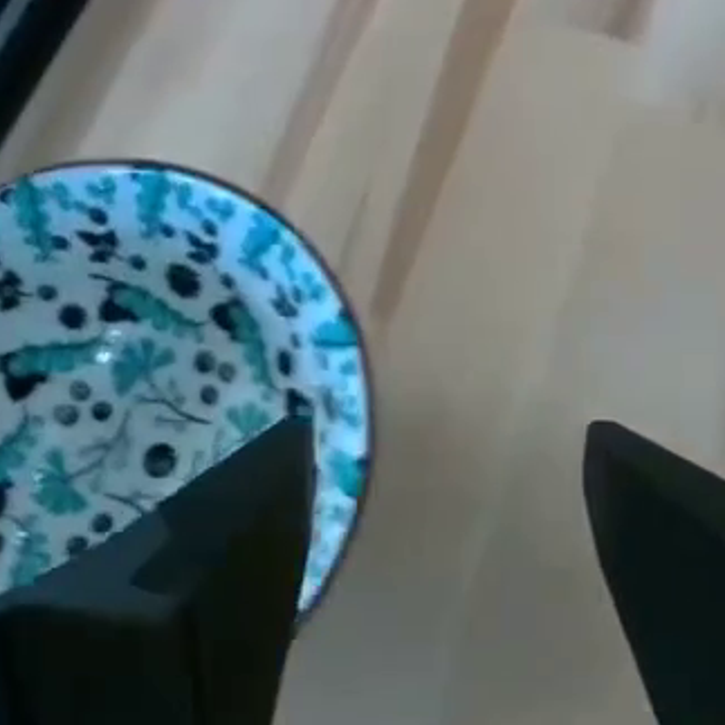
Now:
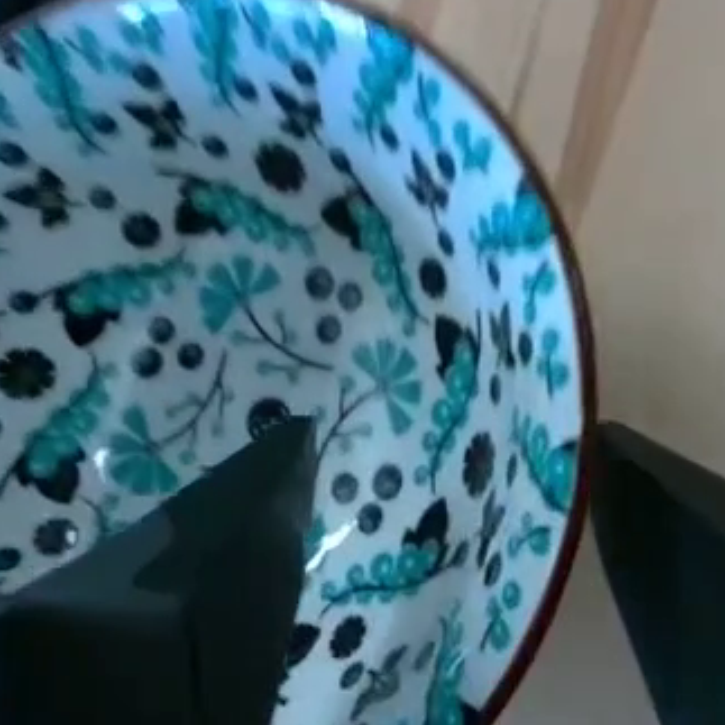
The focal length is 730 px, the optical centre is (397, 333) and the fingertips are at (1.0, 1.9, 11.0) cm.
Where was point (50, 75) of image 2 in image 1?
[28, 209]
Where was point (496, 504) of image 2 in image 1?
[320, 500]
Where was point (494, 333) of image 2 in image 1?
[325, 400]
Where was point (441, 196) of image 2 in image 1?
[293, 311]
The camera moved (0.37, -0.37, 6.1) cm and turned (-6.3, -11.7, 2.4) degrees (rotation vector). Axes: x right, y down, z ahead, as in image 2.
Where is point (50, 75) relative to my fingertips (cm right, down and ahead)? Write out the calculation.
In image 1: (28, 209)
Lens distortion: small
With the camera's turn undone = (28, 209) rotated by (6.3, 11.7, -2.4) degrees = (188, 149)
Disparity in x = 188 - 50 = 138 px
Pixels from centre = 188 - 397 = -209 px
Depth = (focal length * move right - pixels from centre * move ahead) / disparity = (730 * 0.37 - (-209) * 6.1) / 138 = (270.1 - (-1274.9)) / 138 = 1545 / 138 = 11.2 cm
Right of the camera = (x - centre x) * depth / focal length = (50 - 397) * 11.2 / 730 = -5.3 cm
Down from the camera = (y - centre y) * depth / focal length = (75 - 333) * 11.2 / 730 = -4.0 cm
Offset = (right, down, depth) - fingertips = (-5.3, -4.0, 11.2) - (1.0, 1.9, 11.0) = (-6.3, -5.9, 0.2) cm
If I closed now, would that point be between the fingertips? no
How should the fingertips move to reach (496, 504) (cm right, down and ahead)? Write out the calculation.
In image 1: (320, 500)
Lens distortion: small
With the camera's turn undone = (320, 500) rotated by (6.3, 11.7, -2.4) degrees = (475, 417)
Disparity in y = 417 - 504 = -87 px
Pixels from centre = 417 - 333 = 84 px
Depth = (focal length * move down - pixels from centre * move ahead) / disparity = (730 * (-0.37) - 84 * 6.1) / (-87) = (-270.1 - 512.4) / (-87) = -782.5 / (-87) = 9.0 cm
Right of the camera = (x - centre x) * depth / focal length = (496 - 397) * 9.0 / 730 = 1.2 cm
Down from the camera = (y - centre y) * depth / focal length = (504 - 333) * 9.0 / 730 = 2.1 cm
Offset = (right, down, depth) - fingertips = (1.2, 2.1, 9.0) - (1.0, 1.9, 11.0) = (0.2, 0.2, -2.0) cm
If I closed now, would that point be between the fingertips? yes
